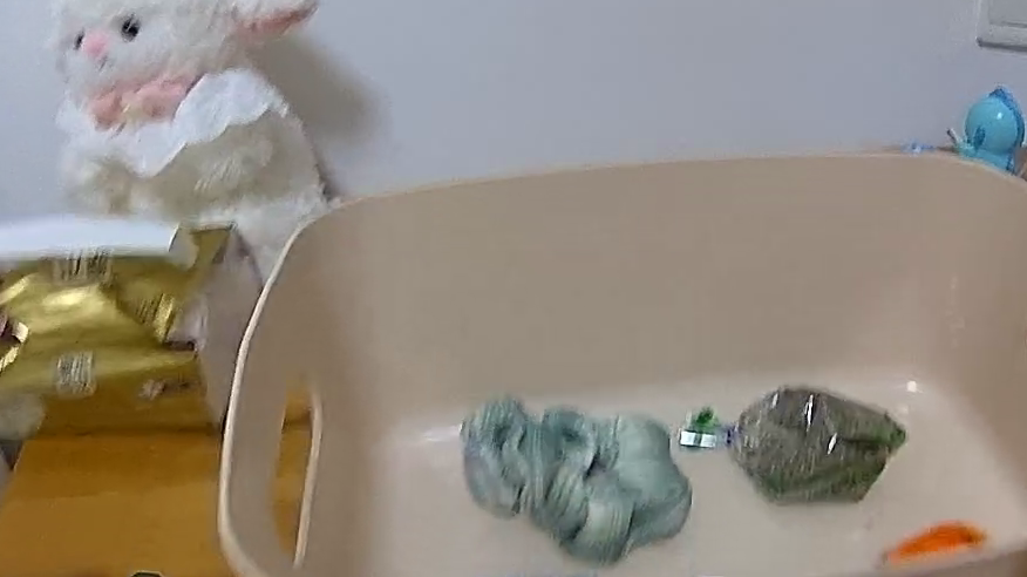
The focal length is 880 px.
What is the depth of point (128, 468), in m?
0.410
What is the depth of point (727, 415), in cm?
38.0
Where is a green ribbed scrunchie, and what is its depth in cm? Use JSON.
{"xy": [597, 483], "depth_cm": 33.0}
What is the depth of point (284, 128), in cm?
48.5
